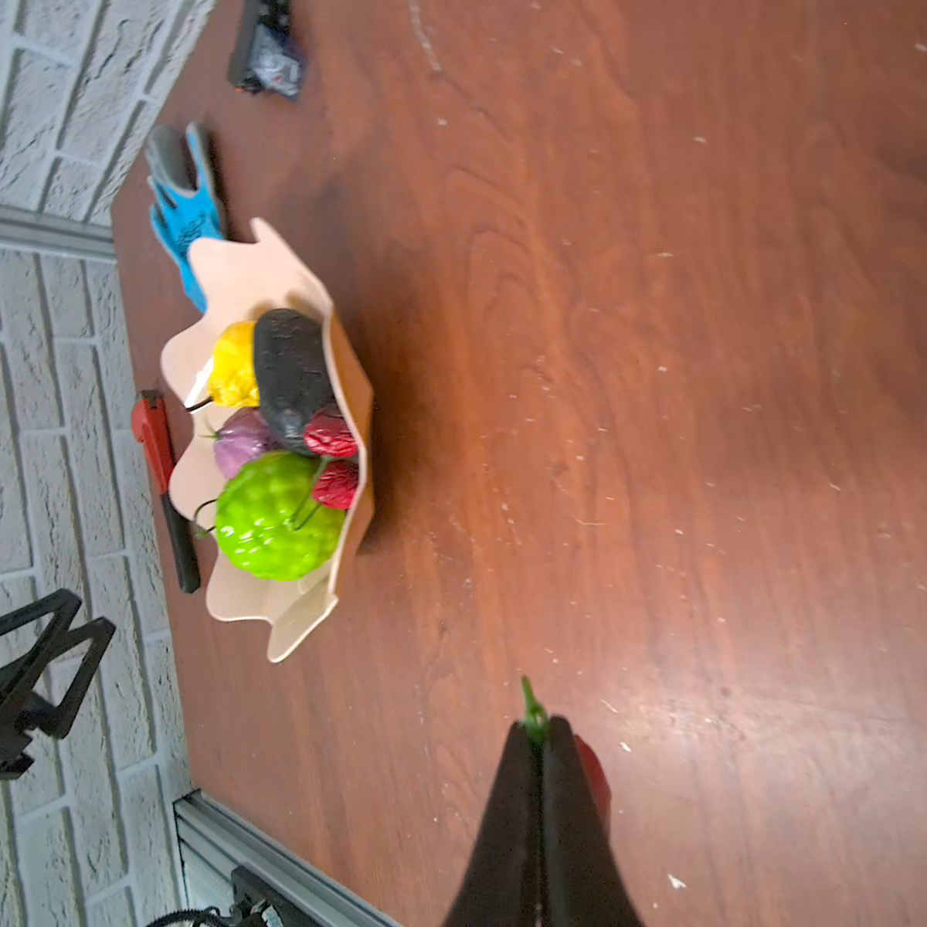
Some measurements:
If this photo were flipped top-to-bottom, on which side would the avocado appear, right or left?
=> left
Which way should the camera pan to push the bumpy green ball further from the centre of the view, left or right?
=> right
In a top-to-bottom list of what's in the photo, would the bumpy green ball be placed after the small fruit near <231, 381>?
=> yes
